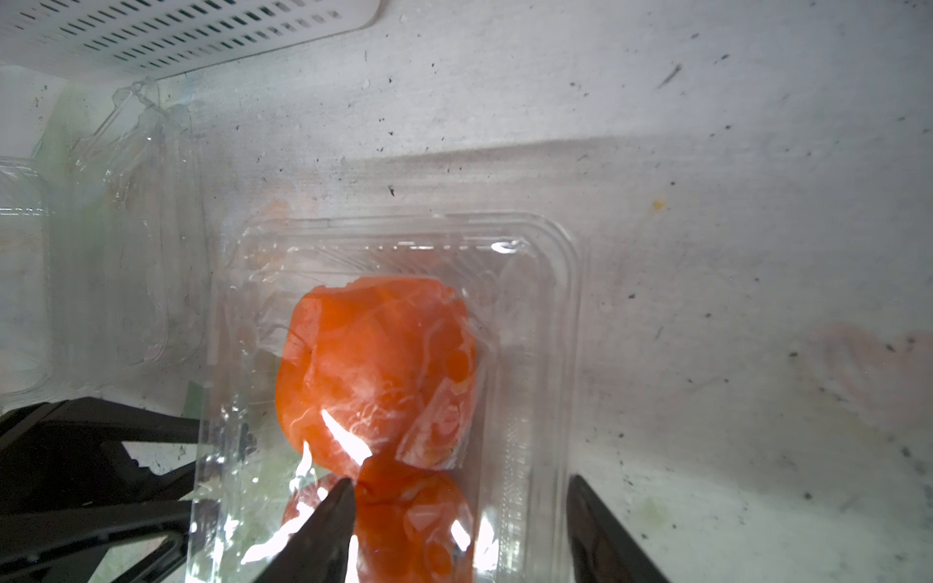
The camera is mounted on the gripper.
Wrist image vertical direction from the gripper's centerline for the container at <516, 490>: down
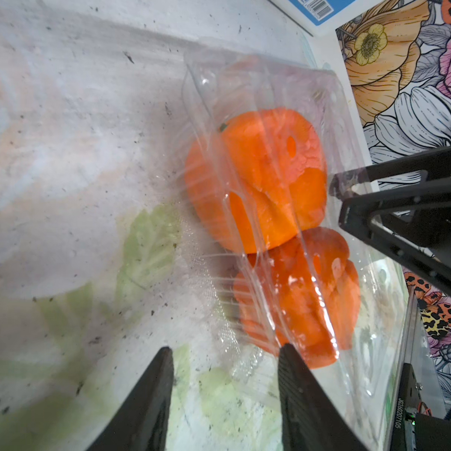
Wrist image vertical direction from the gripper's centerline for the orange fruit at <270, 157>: up
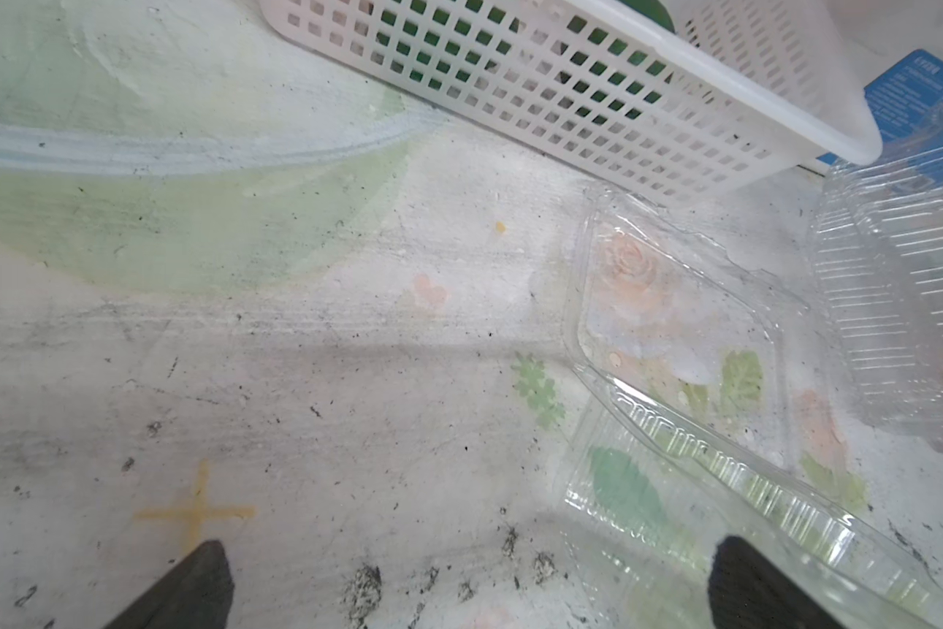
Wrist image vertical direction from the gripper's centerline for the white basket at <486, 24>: up
